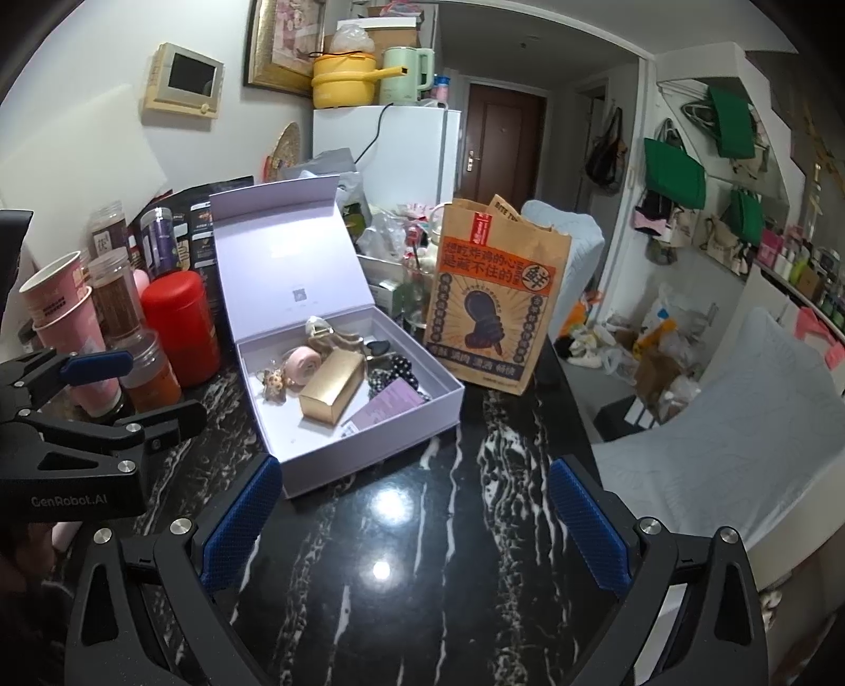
Question: Not the length, the width: how wide is the brown paper bag at (500, 265)?
[1] 16.5 inches
[2] 27.9 inches
[3] 5.8 inches
[4] 9.8 inches
Answer: [3] 5.8 inches

Question: The gold carton at (336, 382) to the brown paper bag at (500, 265), how far?
[1] 9.4 inches
[2] 5.2 inches
[3] 1.6 inches
[4] 2.8 inches
Answer: [1] 9.4 inches

